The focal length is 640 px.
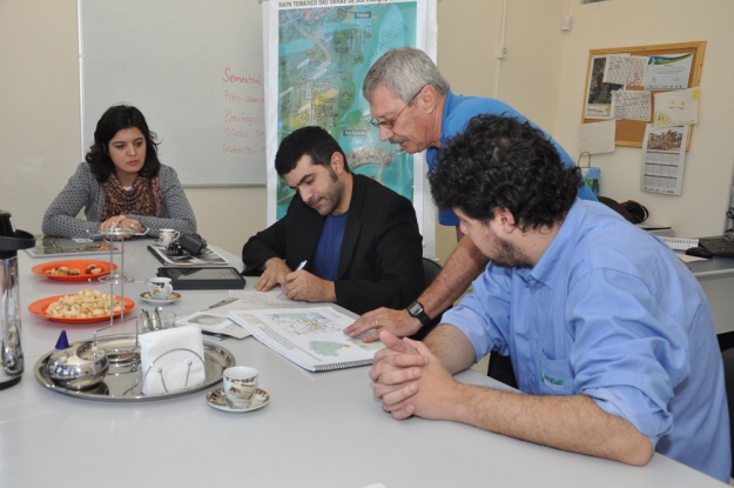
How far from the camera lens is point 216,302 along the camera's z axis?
1826 mm

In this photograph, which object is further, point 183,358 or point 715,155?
point 715,155

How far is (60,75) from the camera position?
3.38m

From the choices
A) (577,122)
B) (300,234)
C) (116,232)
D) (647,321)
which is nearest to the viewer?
(647,321)

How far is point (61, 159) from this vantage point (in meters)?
3.46

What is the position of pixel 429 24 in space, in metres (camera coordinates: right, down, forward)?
(0.34, -1.21, 3.50)

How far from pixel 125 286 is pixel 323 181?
2.45 feet

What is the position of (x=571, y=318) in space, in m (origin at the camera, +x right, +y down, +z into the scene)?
(0.34, 0.12, 1.07)

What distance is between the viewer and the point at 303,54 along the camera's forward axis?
3.57 metres

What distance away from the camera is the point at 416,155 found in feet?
11.8

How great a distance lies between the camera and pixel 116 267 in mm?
2150

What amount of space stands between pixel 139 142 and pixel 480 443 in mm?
2471

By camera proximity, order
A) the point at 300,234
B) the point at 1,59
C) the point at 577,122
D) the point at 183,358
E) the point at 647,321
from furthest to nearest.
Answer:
1. the point at 577,122
2. the point at 1,59
3. the point at 300,234
4. the point at 183,358
5. the point at 647,321

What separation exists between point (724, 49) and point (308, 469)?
3.80 metres

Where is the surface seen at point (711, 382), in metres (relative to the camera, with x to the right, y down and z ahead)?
(0.67, 0.27, 1.24)

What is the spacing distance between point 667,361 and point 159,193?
258 centimetres

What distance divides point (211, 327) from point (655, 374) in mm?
999

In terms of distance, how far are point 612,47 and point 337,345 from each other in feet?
12.1

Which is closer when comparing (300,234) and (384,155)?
(300,234)

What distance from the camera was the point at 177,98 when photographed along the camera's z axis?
3.67 metres

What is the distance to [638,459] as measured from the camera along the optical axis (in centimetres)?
97

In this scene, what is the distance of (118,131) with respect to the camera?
9.59ft

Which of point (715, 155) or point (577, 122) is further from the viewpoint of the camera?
point (577, 122)
